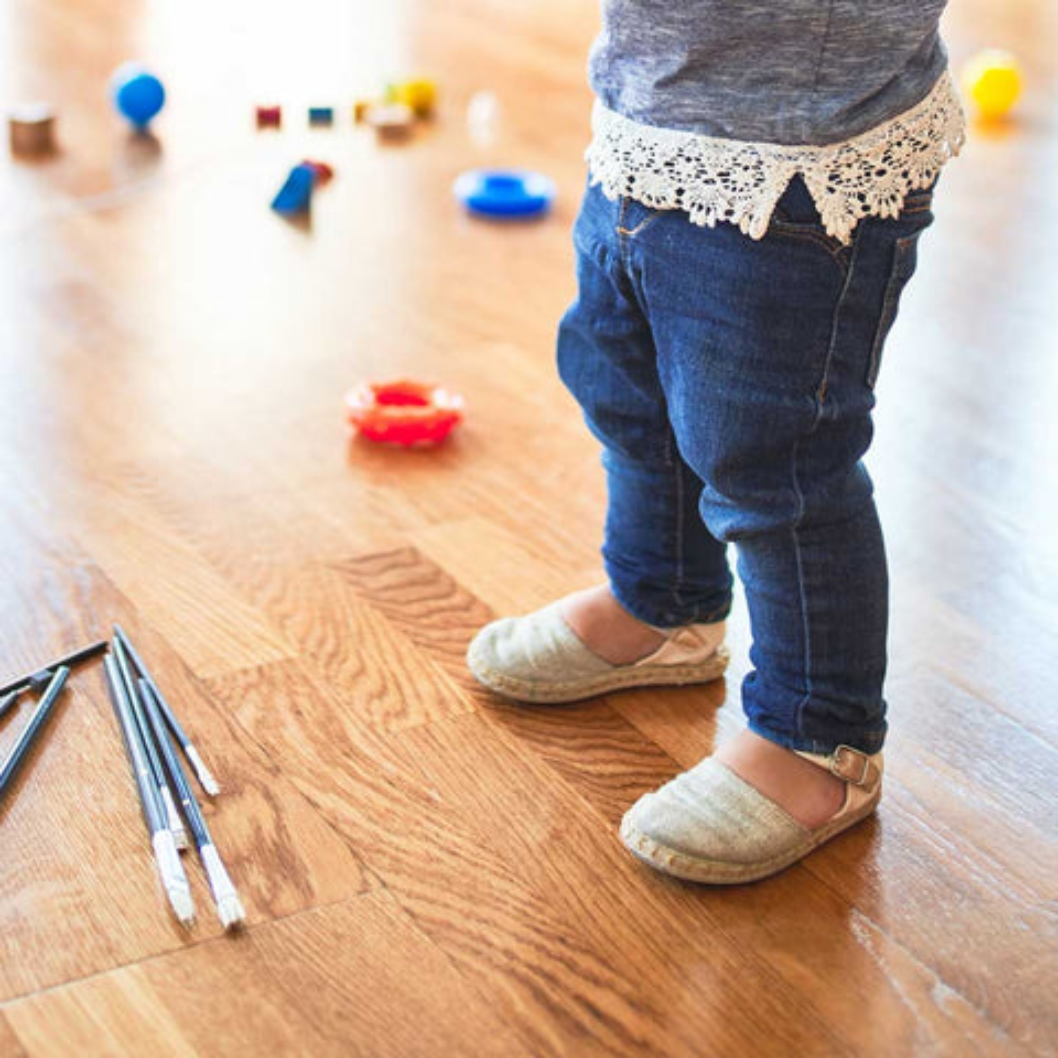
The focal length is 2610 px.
**Question:** What's the 3D distance the beige espadrille shoe at (739, 821) to the red toy at (404, 411) (meters)?
**Answer:** approximately 0.51 m

**Question:** Need to know the nearer one: the red toy at (404, 411) or the beige espadrille shoe at (739, 821).
**Answer:** the beige espadrille shoe

**Question:** what length is the red toy at (404, 411)
Measure in meters.
**Answer:** approximately 0.07 m

**Question:** Verify: width of the beige espadrille shoe at (739, 821) > 0.13 m?
**Answer:** no

